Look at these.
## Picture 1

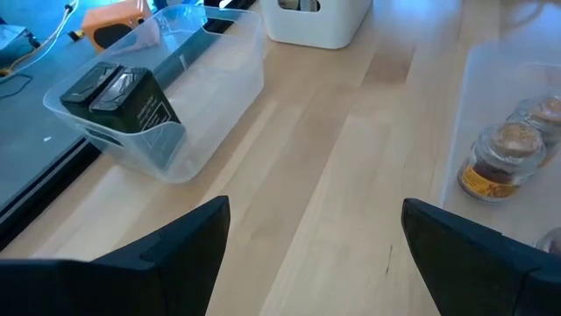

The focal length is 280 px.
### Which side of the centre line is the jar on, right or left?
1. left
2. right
2

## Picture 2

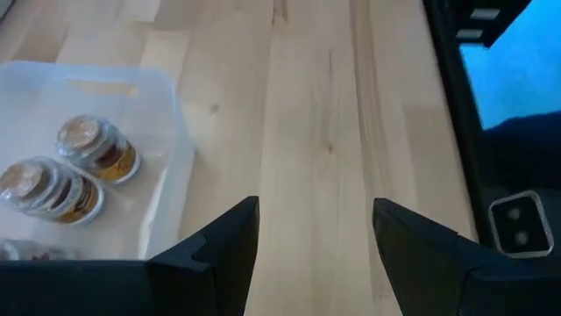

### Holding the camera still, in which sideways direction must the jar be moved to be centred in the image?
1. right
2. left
1

